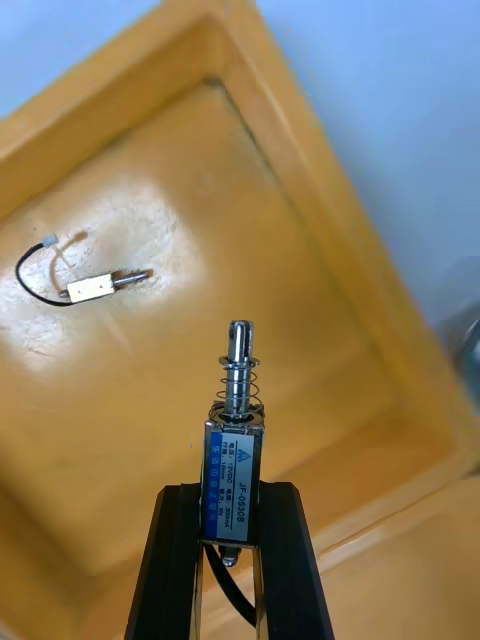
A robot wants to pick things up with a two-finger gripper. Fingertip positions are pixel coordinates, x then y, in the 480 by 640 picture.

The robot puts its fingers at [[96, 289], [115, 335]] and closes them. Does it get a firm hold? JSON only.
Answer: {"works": false, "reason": "finger_hits_object"}

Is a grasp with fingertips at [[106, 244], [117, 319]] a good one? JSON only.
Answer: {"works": true}

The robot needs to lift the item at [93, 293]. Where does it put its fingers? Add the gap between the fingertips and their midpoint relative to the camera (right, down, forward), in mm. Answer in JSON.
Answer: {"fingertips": [[103, 257], [118, 306]], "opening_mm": 35, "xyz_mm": [-82, -19, 271]}

